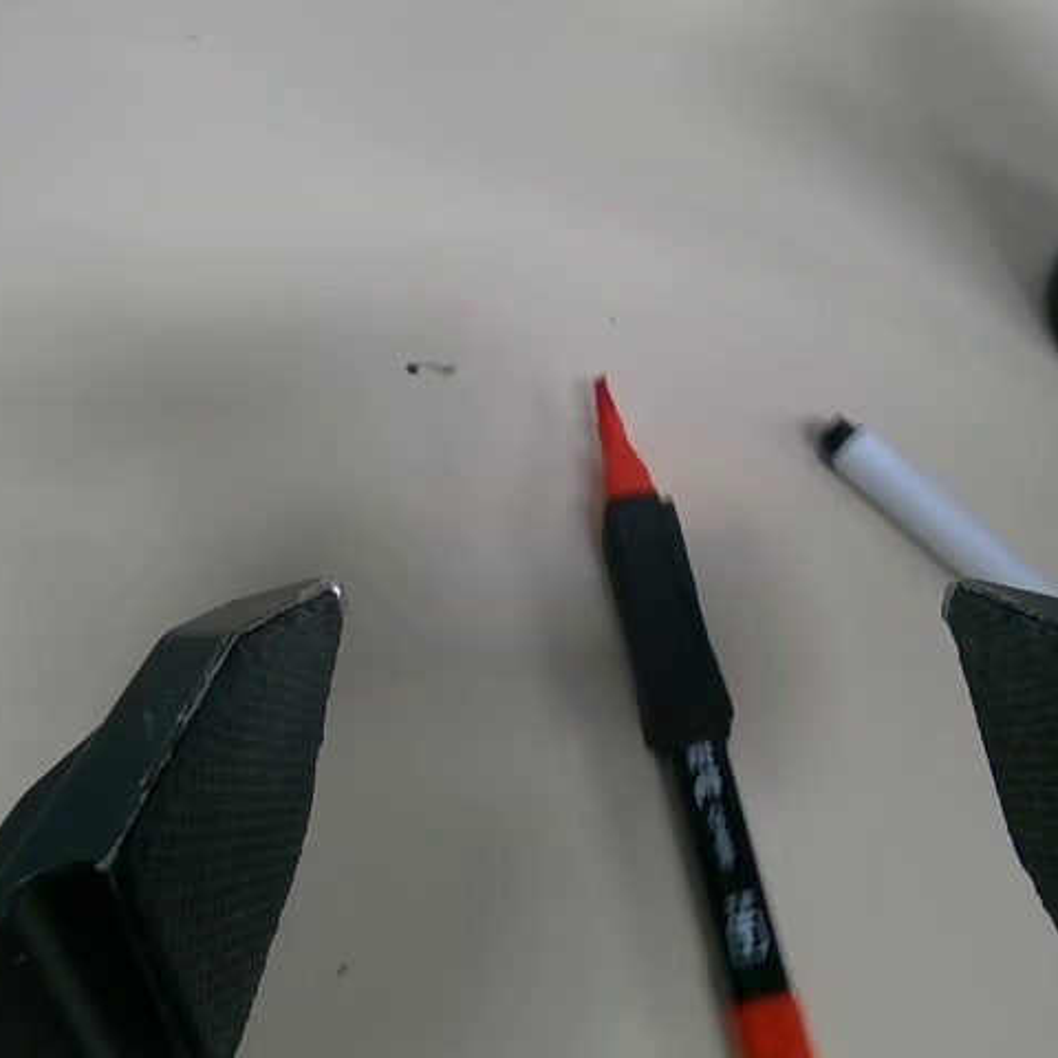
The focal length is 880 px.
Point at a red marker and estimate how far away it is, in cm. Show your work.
Pixel: (671, 664)
Edges: (641, 732), (732, 711)
Size in the image = sqrt((732 - 641)**2 + (732 - 711)**2) = 93 px
Physical size ~ 1.4 cm
Distance = focal length * physical size / size in the image = 880 * 1.4 / 93 = 13.2 cm
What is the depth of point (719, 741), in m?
0.14
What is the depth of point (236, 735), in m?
0.07
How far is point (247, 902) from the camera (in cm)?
7.2
